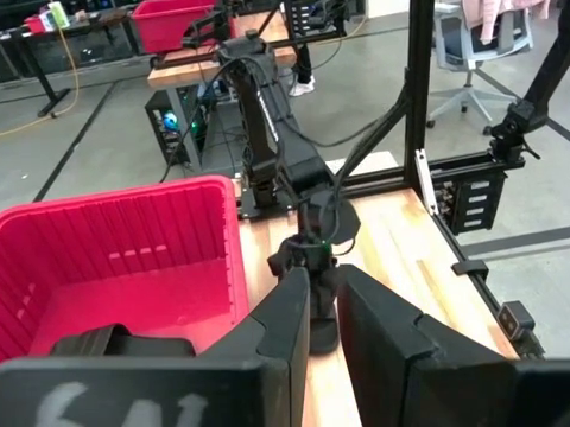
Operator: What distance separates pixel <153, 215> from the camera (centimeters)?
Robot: 74.7cm.
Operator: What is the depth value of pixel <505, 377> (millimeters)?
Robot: 36mm.
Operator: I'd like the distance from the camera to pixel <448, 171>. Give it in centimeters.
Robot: 95.4cm.
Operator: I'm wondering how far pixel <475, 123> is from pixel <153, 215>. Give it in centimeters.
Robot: 269.8cm.
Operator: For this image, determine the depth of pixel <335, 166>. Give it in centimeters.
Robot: 106.4cm.
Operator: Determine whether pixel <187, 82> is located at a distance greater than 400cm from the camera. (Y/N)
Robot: N.
